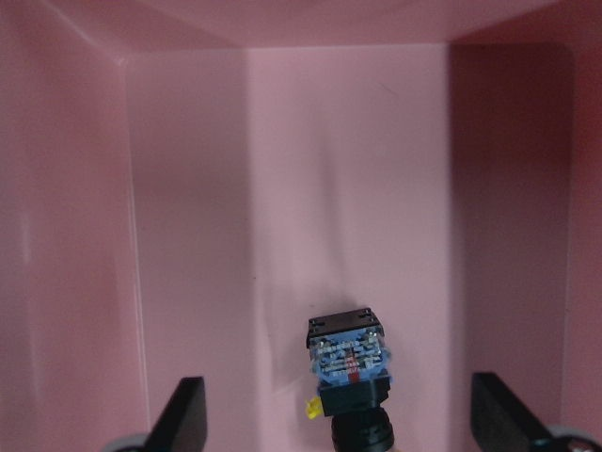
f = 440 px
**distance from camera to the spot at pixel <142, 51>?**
8.0 inches

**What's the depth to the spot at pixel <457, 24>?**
7.3 inches

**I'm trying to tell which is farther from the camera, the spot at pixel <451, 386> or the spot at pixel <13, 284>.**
the spot at pixel <451, 386>

